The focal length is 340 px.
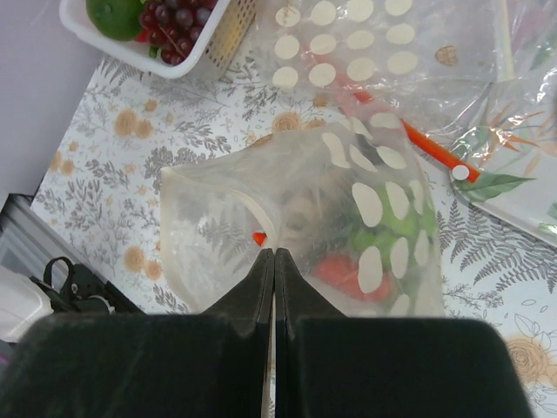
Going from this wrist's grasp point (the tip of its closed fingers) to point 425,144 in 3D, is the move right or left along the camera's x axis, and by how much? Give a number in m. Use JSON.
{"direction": "right", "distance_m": 0.158}

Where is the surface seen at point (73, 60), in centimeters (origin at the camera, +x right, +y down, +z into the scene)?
(-35.6, -26.4, 58.6)

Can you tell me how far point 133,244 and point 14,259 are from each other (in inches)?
11.22

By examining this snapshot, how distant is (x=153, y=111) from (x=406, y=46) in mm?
374

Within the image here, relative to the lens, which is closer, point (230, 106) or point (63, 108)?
point (230, 106)

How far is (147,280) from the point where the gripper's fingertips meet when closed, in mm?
416

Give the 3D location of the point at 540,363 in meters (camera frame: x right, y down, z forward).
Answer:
(0.257, 0.148, 0.332)

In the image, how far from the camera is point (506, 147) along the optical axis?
13.90 inches

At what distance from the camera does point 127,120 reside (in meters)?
0.551

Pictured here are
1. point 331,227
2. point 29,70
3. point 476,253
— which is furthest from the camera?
point 29,70

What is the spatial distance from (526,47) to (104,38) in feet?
1.620

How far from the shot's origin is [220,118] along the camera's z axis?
1.598ft

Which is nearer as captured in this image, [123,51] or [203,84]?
[123,51]

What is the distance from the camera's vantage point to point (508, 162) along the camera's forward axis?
35.2cm

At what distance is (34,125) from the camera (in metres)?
0.595

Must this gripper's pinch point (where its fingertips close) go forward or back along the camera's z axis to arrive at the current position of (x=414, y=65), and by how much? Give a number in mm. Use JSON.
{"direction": "forward", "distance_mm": 203}

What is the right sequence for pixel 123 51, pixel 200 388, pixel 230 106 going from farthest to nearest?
pixel 230 106
pixel 123 51
pixel 200 388

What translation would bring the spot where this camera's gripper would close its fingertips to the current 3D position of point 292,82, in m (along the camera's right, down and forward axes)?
(0.017, -0.166, 0.235)

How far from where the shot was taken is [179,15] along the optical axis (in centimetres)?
38.0

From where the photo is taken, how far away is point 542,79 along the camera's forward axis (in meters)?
0.344

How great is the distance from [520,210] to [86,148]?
2.063ft

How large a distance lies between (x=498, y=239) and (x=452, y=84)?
0.560 feet

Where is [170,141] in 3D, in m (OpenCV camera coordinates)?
(-0.164, -0.108, 0.516)

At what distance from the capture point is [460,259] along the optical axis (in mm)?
364

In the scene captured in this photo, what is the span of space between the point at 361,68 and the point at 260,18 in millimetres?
153

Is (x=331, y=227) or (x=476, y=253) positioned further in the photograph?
(x=476, y=253)

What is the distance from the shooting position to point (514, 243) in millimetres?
348
